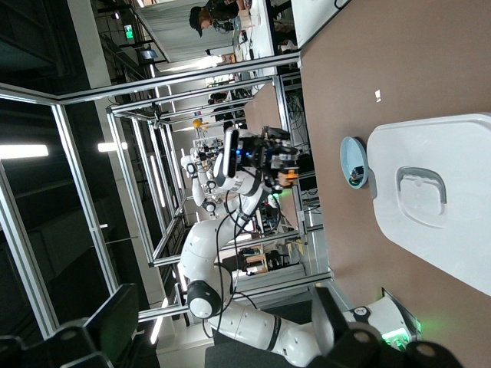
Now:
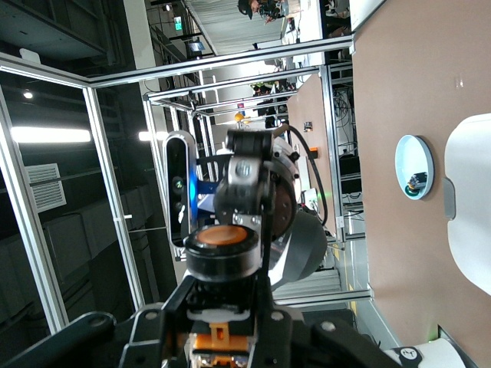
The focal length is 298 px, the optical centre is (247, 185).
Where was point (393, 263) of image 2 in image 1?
[346, 244]
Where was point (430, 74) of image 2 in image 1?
[359, 89]
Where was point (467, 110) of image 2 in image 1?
[385, 117]
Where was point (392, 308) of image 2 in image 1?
[348, 283]
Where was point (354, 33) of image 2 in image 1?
[300, 50]
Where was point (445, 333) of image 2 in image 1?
[387, 293]
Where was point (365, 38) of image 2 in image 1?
[309, 56]
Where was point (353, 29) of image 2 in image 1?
[299, 47]
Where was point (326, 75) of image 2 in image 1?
[279, 84]
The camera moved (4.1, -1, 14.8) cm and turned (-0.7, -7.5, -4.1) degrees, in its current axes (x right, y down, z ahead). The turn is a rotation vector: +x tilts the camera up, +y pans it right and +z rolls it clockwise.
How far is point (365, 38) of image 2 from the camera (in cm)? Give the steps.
In image 1: (309, 56)
Lens distortion: small
Without the rotation = (309, 56) rotated by (0.7, 7.5, 4.1) degrees = (361, 53)
Shift in y = 53 - 38 = 15 px
Pixels from centre = 53 - 185 = -132 px
Depth = (focal length · move down - pixels from centre · move ahead) / shift = (298 · (-1) - (-132) · 14.8) / 15 = (-298 - (-1953.6)) / 15 = 1655.6 / 15 = 110.4 cm
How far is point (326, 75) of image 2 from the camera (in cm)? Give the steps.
In image 1: (279, 84)
Lens distortion: small
Without the rotation = (279, 84) rotated by (0.7, 7.5, 4.1) degrees = (327, 81)
Shift in y = 81 - 75 = 6 px, too small to triangulate
Depth by eye ≈ 199.8 cm
